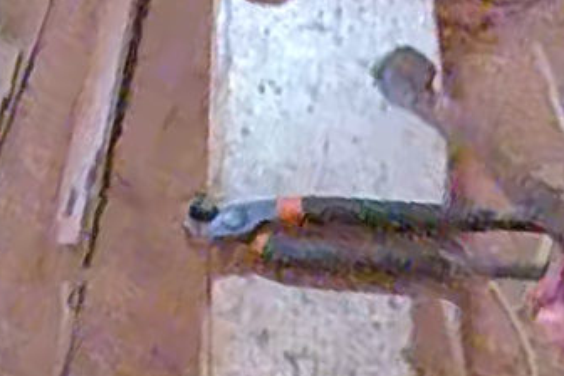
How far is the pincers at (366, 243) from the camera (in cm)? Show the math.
Edges: (183, 224), (550, 247)
Real span ≈ 20.6 cm
Span in pixels = √((550 − 183)² + (247 − 224)²) = 368 px
Focal length ≈ 1140 px
Distance = focal length × real span ÷ span in pixels = 1140 × 20.6 ÷ 368 = 63.8 cm
